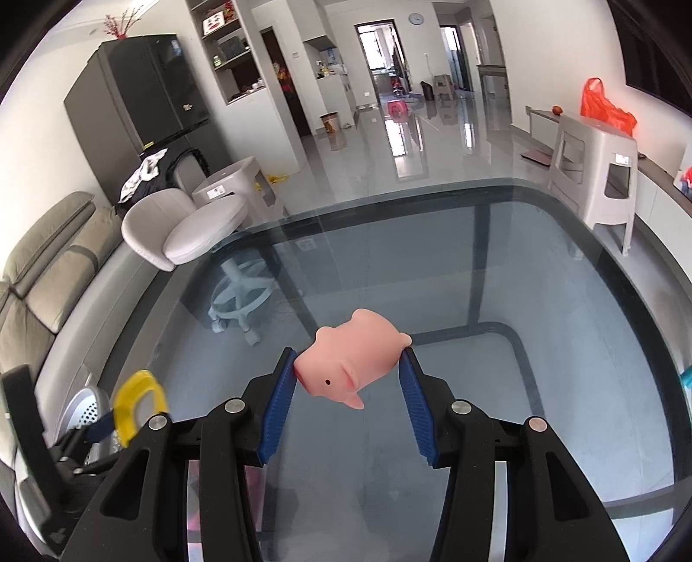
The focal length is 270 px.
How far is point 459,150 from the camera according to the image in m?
1.863

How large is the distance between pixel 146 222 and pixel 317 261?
683mm

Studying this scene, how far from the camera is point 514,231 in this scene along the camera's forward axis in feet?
1.075

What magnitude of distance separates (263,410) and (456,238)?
0.346 m

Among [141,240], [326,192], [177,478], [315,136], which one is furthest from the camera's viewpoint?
[315,136]

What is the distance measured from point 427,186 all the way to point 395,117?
376.5 cm

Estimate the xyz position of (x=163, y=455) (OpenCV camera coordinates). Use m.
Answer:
(-0.050, 0.044, 0.049)

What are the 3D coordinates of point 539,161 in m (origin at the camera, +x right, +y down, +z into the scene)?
(1.352, -0.938, 1.318)

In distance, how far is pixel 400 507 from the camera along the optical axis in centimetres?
15.1

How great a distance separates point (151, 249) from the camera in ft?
2.020

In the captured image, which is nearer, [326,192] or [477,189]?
[477,189]

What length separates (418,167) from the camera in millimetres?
1734

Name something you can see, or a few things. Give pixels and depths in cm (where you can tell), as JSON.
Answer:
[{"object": "wide glass worktop", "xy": [562, 303]}, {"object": "soft pink pig toy", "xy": [350, 358], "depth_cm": 10.1}]

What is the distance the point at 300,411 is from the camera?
0.232 meters

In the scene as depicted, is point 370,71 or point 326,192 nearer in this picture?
point 326,192

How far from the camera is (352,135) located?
9.469 ft

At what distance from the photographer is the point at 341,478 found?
17.8 centimetres

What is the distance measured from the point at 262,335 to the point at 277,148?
2141 mm
